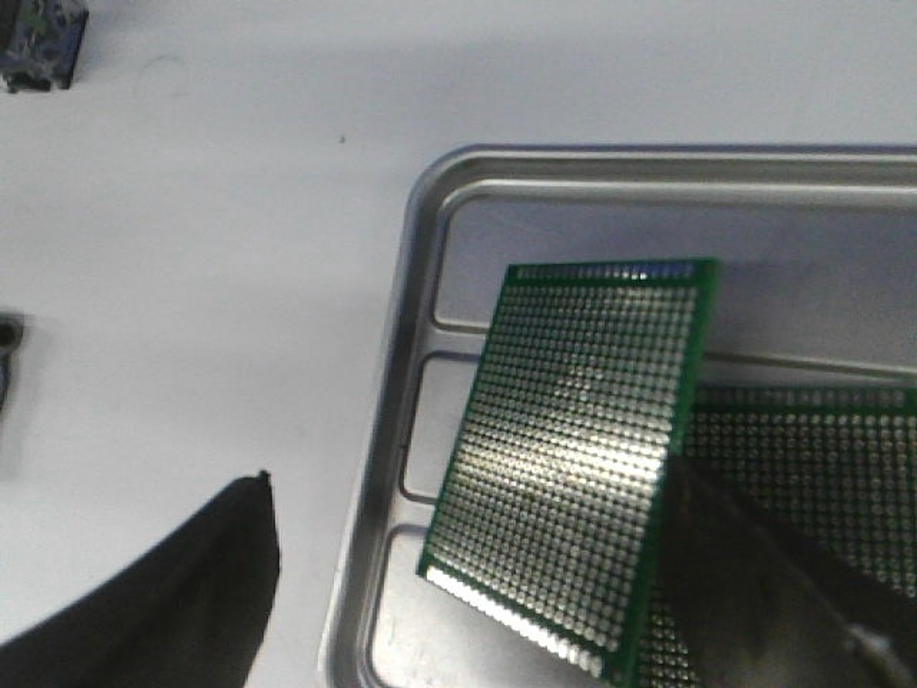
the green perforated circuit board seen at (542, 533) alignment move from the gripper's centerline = 0.014 m to the right / 0.012 m down.
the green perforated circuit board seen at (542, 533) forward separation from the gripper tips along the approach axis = 0.013 m.
